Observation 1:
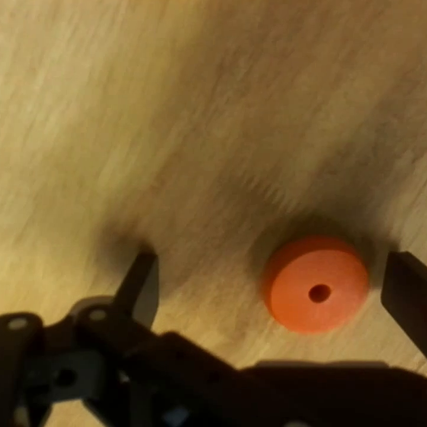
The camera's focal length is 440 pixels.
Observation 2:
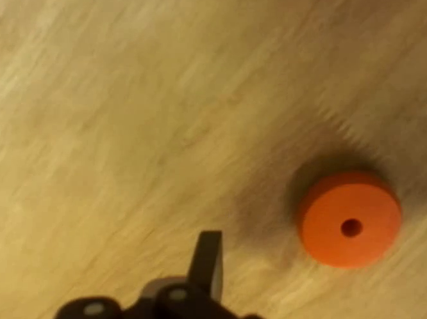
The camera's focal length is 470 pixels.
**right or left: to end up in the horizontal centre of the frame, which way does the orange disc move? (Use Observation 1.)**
left

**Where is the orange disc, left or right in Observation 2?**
right

